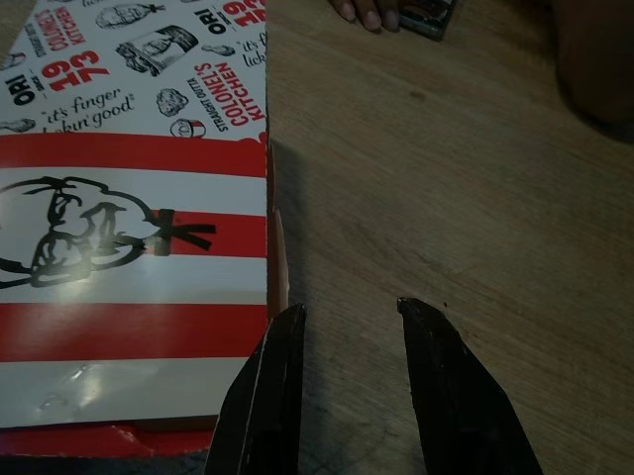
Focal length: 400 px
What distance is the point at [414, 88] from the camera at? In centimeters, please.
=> 32.5
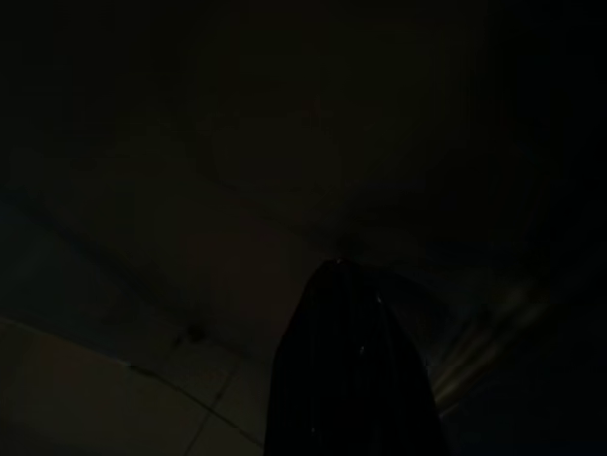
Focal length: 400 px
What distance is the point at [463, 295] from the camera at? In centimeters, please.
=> 9.9
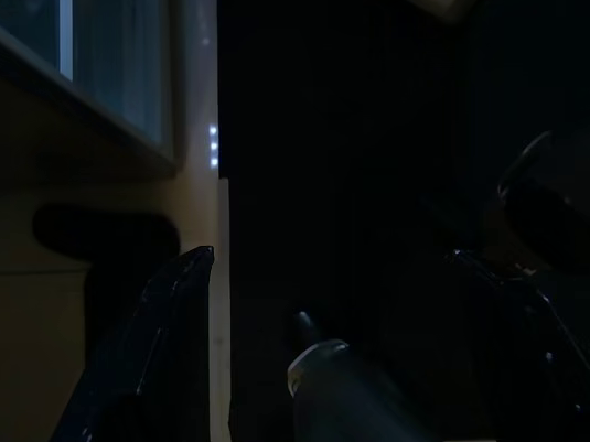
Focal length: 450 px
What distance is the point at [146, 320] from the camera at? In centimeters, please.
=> 7.4
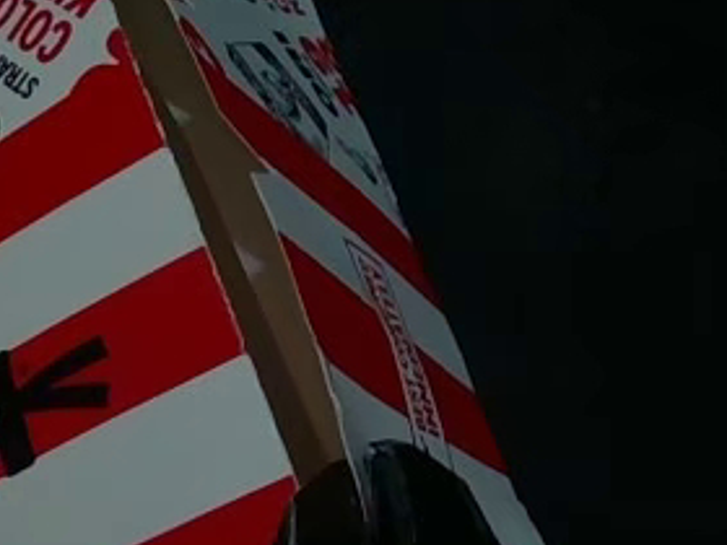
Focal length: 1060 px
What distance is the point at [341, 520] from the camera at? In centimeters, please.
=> 9.4
